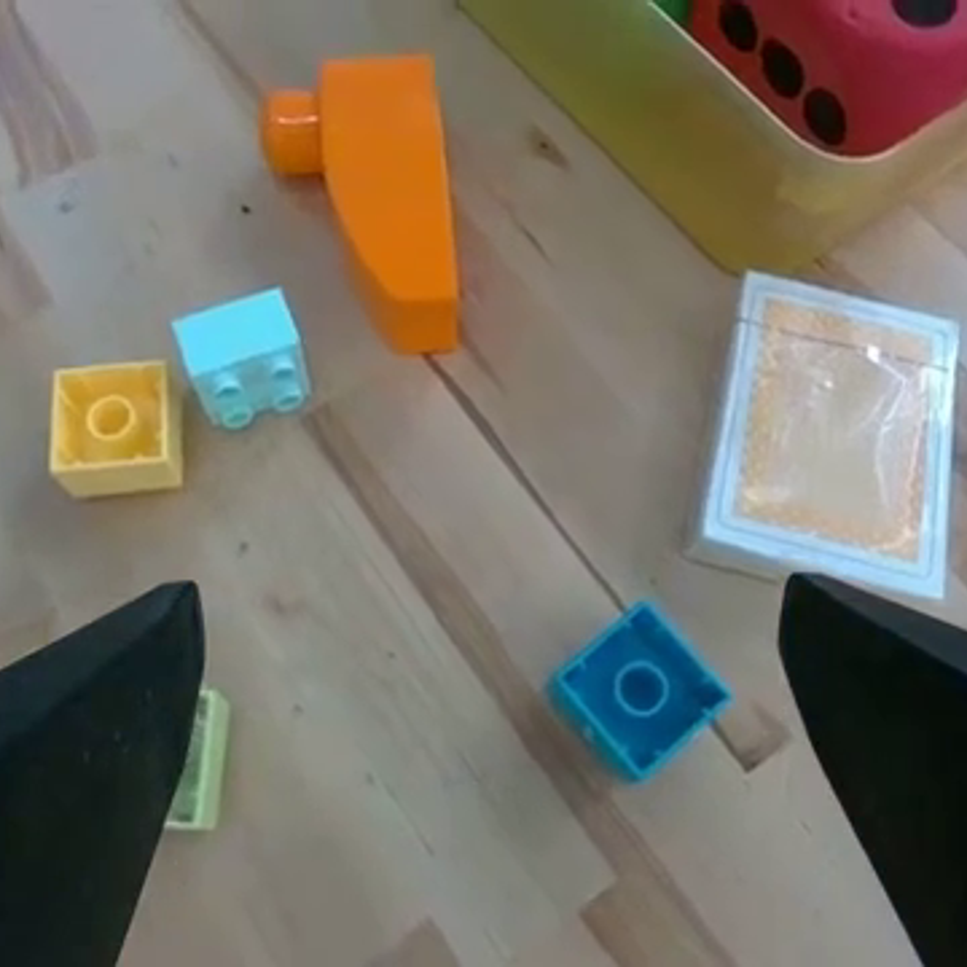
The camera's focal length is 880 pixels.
Of the orange block at pixel (355, 130) or the blue block at pixel (635, 688), which one would someone be wrong to call the one on the right in this photo?
Answer:
the orange block
Once the image is turned upside down by a half-turn rotation, is the yellow block at pixel (116, 447) on the right or left of the blue block at pixel (635, 688)?
Answer:
right
Does the right side of the frame lie nearer to the yellow block at pixel (116, 447) than the left side does?
Answer:
no
